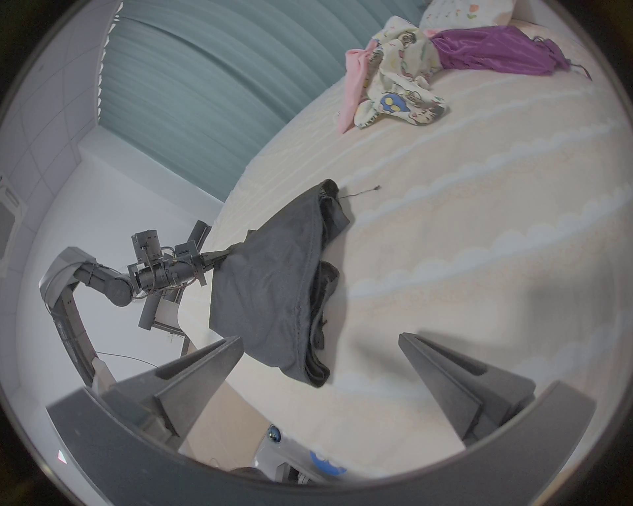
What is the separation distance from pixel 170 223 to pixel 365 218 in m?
2.73

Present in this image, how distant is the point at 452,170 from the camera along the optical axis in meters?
0.12

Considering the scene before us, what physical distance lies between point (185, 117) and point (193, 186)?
3.611 feet

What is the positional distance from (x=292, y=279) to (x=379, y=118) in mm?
307

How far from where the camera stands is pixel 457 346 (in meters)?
0.08

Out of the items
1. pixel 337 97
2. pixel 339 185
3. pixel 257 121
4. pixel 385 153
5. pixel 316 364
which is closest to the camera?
pixel 316 364

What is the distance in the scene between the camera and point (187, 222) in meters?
2.08

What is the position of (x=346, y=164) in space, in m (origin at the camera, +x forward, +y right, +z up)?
(0.246, 0.048, 0.139)

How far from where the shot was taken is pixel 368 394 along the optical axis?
0.321ft

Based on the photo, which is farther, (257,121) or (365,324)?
(257,121)

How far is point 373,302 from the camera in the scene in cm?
13.1

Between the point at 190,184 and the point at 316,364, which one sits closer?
the point at 316,364

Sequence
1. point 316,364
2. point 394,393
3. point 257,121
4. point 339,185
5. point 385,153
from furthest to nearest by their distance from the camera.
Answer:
point 257,121
point 339,185
point 385,153
point 316,364
point 394,393

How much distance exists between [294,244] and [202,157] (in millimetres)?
2396

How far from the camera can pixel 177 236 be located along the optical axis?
1977 millimetres

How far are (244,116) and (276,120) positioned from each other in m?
0.33

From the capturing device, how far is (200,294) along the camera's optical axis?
21.96 inches

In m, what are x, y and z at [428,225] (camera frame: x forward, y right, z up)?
(0.124, 0.092, 0.023)

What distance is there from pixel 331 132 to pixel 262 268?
358 mm

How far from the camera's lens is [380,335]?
11.4cm

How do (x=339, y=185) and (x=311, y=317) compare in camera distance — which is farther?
(x=339, y=185)

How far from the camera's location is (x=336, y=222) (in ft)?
0.61

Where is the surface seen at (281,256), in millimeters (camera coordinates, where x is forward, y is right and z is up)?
(196, -40, -3)
